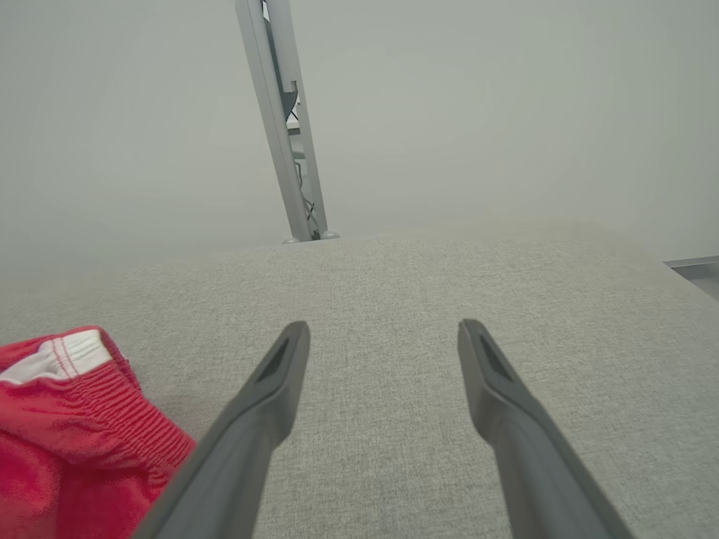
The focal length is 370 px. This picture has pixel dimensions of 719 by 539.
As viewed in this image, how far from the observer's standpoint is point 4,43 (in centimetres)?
56.5

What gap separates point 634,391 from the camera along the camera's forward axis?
201 mm

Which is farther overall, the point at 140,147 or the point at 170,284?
the point at 140,147

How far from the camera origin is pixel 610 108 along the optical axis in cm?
65.6

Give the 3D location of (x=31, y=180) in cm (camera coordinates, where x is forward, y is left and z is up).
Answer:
(66.2, 56.8, 15.3)

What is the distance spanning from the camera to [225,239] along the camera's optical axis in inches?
29.19

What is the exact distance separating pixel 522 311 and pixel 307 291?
0.18m

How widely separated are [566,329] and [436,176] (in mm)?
506

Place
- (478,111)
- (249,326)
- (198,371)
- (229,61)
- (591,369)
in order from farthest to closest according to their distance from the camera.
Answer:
(478,111) > (229,61) > (249,326) > (198,371) > (591,369)

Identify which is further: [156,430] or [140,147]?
[140,147]

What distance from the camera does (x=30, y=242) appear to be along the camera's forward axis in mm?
715

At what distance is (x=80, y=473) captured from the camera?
142mm

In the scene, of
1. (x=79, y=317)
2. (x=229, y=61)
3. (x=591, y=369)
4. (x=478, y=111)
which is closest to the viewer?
(x=591, y=369)

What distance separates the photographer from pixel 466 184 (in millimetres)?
720

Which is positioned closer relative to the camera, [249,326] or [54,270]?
[249,326]

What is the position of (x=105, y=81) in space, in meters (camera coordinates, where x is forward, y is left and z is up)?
(0.602, 0.392, 0.290)

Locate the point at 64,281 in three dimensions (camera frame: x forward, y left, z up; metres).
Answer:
(0.409, 0.320, -0.014)

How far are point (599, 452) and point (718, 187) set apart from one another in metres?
0.89

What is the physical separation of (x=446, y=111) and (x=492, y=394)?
2.174ft

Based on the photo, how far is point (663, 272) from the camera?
0.32 metres

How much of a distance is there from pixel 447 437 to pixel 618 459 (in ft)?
0.28

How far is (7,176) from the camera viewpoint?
656 mm

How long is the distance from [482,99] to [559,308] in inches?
19.44
